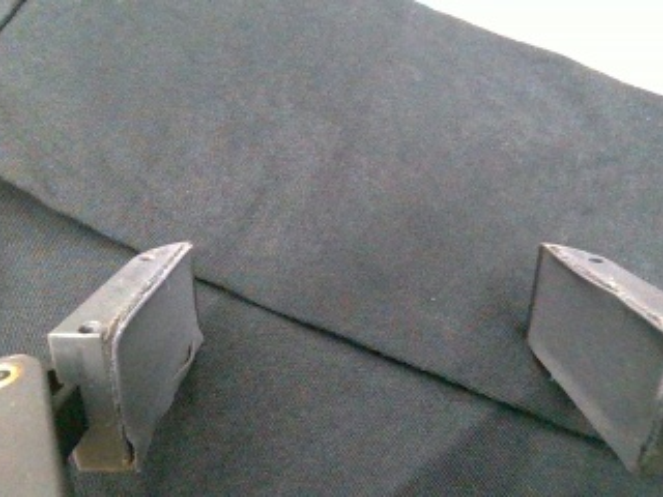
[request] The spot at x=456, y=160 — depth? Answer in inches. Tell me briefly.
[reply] Around 5.0 inches.
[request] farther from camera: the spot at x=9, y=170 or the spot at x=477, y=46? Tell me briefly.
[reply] The spot at x=477, y=46, by depth.
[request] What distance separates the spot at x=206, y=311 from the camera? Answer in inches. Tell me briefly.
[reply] 3.8 inches, roughly.
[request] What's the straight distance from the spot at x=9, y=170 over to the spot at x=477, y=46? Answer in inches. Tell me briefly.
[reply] Approximately 5.6 inches.
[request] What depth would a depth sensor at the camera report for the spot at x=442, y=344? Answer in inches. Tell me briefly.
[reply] Approximately 3.7 inches.
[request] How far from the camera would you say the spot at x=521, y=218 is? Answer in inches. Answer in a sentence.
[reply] Its depth is about 4.2 inches.
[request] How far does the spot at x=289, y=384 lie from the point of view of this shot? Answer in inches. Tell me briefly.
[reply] About 3.5 inches from the camera.
